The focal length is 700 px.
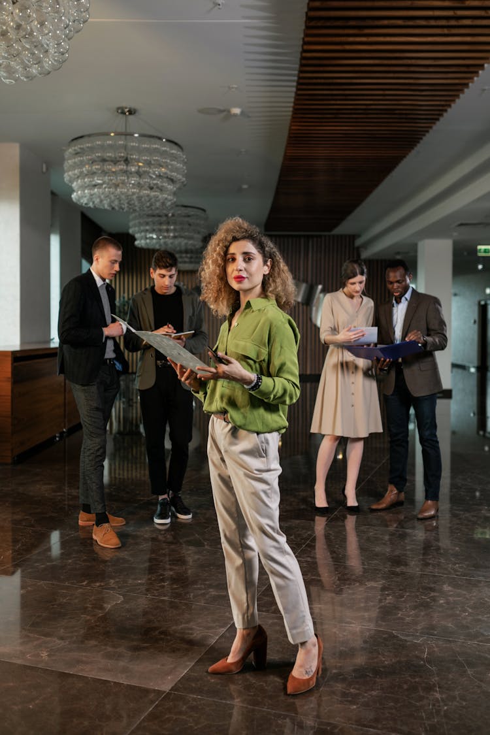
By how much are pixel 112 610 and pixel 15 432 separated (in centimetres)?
402

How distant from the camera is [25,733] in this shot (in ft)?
7.41

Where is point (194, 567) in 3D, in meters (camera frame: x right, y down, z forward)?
(-0.28, 1.10, 3.87)

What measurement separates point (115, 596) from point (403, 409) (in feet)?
8.53

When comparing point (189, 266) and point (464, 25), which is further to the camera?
point (189, 266)

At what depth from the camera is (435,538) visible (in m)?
4.46

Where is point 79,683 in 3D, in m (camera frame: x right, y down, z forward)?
(-0.61, 1.16, 2.58)

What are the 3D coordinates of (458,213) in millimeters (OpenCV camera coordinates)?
(3440, -2486, 11367)

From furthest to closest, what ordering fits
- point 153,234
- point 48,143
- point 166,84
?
point 153,234, point 48,143, point 166,84

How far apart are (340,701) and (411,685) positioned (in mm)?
299

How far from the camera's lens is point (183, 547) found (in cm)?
421

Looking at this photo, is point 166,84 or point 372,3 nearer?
point 372,3

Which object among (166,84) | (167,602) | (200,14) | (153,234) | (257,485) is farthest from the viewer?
(153,234)

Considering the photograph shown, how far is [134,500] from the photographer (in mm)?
5410

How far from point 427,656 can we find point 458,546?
5.20 ft

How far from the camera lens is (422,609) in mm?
3316

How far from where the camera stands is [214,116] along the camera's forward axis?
25.7ft

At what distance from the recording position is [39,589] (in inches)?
139

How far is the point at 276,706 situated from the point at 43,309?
328 inches

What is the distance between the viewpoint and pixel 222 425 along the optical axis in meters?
2.53

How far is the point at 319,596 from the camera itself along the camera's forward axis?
3.47 metres

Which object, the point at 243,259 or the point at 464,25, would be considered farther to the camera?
the point at 464,25

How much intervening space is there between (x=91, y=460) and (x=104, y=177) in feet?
12.4
